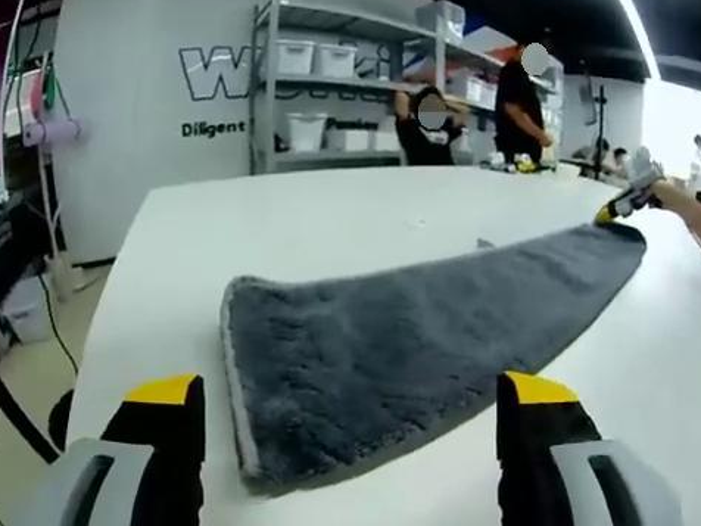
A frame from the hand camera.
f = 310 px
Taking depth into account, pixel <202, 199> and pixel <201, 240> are 0.28 m apart.
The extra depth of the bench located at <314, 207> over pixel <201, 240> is 0.17 m.
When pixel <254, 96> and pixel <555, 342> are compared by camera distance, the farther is pixel <254, 96>.
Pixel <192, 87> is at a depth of 1.94 m.
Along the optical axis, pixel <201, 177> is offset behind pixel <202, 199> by 1.63 m.
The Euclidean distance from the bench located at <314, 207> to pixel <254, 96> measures 2.18 m.
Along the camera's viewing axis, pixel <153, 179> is 2.04 m out.
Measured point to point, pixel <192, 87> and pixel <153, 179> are 0.79 m apart.
